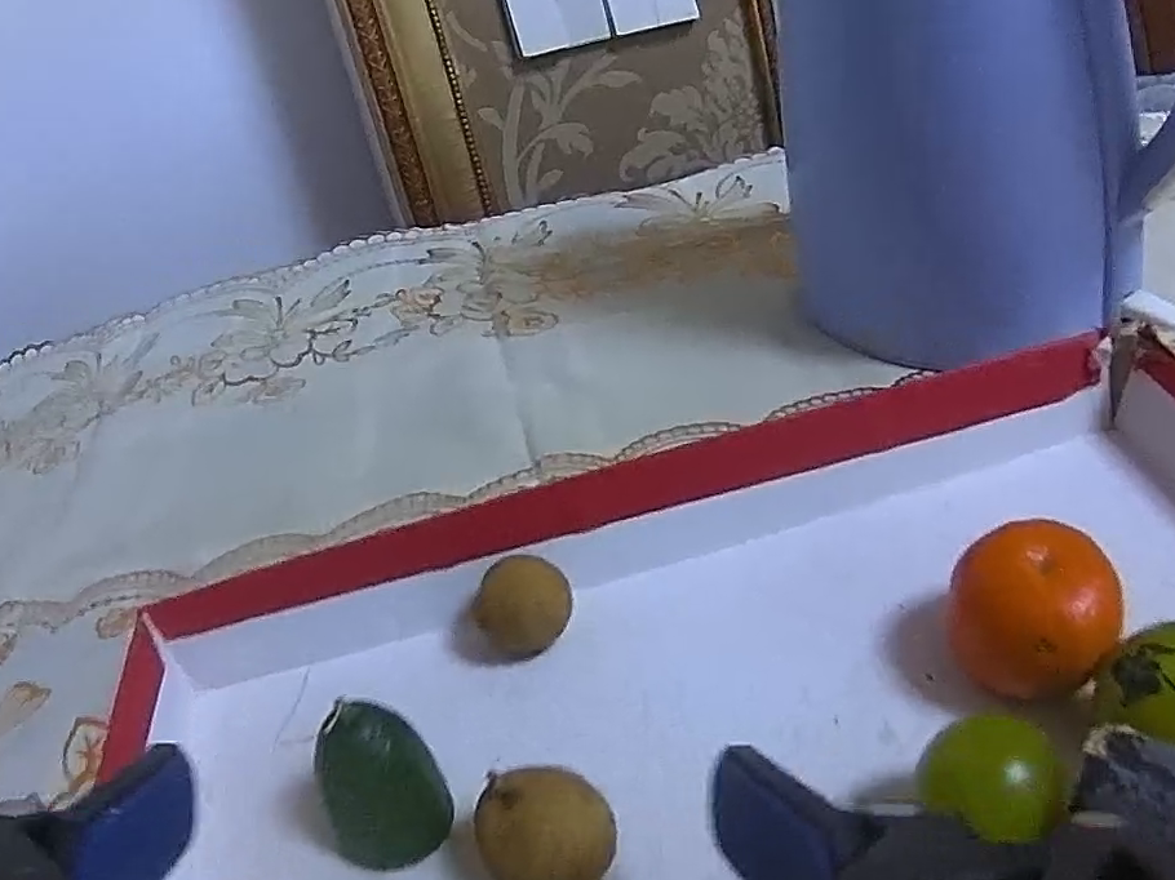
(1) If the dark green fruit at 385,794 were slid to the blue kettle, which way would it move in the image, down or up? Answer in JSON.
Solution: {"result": "up"}
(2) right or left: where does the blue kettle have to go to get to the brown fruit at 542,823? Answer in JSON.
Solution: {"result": "left"}
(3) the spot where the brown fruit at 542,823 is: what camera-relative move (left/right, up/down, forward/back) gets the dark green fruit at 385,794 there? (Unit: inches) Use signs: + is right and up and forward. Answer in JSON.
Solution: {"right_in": 1.3, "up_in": 0.0, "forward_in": -0.7}
